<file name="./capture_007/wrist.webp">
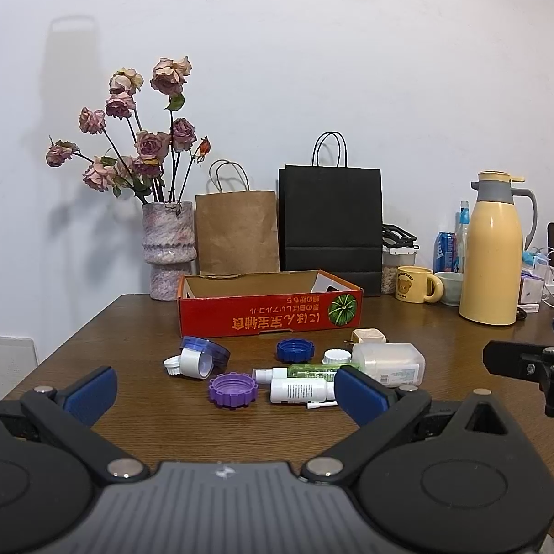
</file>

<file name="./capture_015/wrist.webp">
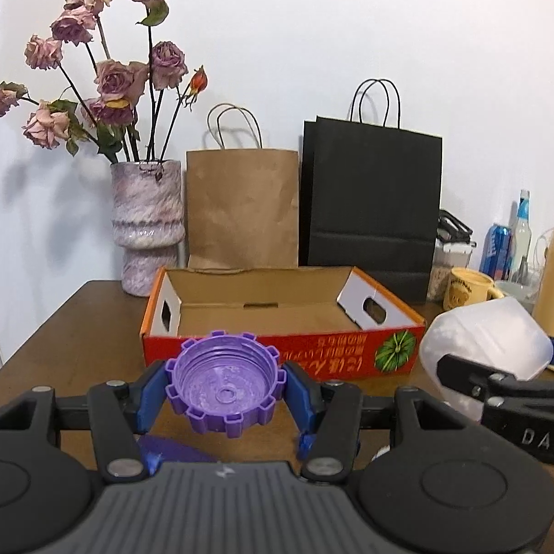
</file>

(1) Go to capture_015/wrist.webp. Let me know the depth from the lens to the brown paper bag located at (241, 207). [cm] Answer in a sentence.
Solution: Measured from the camera, the brown paper bag located at (241, 207) is 59.6 cm away.
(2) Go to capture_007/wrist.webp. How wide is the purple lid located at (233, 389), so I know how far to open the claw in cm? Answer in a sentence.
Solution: Side to side, the width of the purple lid located at (233, 389) is about 5.3 cm.
